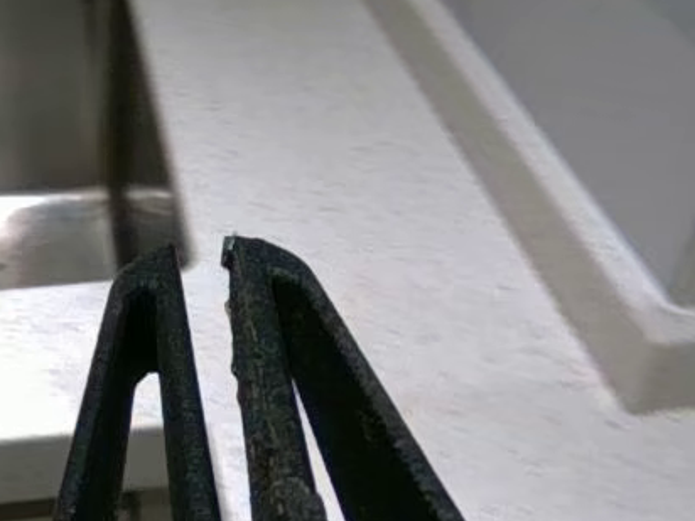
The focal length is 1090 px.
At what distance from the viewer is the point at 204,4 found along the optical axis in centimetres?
77.3

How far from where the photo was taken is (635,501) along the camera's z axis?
0.451 metres

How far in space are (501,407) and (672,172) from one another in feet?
0.386

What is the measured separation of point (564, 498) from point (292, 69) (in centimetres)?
36.0

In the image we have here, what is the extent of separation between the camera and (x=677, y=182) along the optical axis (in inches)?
18.56

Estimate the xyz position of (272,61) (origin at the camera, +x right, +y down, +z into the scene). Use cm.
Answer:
(-5.1, -12.9, 71.6)

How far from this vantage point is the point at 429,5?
69.7cm

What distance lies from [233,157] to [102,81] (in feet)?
1.040

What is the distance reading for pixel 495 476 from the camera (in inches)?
17.88

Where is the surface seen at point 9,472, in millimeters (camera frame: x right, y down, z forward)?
(-146, 92, 448)

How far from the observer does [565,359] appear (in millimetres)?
512

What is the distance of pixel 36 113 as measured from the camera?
35.19 inches

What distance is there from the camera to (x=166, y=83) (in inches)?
26.89

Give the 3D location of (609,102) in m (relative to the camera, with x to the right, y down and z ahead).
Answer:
(0.112, -0.069, 0.514)

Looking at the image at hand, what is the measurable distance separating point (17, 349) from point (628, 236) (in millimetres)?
276

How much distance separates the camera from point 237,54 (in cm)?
71.7

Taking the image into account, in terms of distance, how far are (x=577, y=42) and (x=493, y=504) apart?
223 millimetres

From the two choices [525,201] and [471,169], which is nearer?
[525,201]

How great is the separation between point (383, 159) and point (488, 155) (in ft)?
0.192
